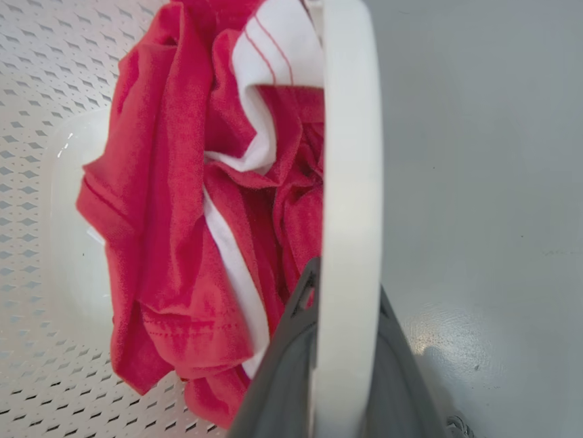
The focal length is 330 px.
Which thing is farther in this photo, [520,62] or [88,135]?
[520,62]

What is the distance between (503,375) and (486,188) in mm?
195

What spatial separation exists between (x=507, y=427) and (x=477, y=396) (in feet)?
0.131

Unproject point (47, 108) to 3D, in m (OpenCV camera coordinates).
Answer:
(-0.172, -0.078, 0.252)

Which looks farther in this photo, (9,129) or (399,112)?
(399,112)

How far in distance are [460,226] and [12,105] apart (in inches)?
15.22

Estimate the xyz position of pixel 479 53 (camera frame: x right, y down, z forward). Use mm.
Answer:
(206, -182, 336)

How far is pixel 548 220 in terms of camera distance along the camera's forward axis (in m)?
0.310

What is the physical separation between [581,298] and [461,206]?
147mm

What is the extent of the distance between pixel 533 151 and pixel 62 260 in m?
0.440

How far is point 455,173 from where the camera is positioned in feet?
1.118

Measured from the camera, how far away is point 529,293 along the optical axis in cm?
31.1

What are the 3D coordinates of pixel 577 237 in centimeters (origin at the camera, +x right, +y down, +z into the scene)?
(28.8, 2.0, 30.1)

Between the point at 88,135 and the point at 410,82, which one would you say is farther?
the point at 410,82

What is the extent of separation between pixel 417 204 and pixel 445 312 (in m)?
0.120

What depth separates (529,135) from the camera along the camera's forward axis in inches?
12.66

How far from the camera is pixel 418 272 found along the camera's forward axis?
0.349m

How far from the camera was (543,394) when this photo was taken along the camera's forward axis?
0.305m

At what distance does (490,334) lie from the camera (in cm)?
32.6

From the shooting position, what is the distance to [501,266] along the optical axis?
1.059 feet

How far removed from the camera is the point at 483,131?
0.337 metres
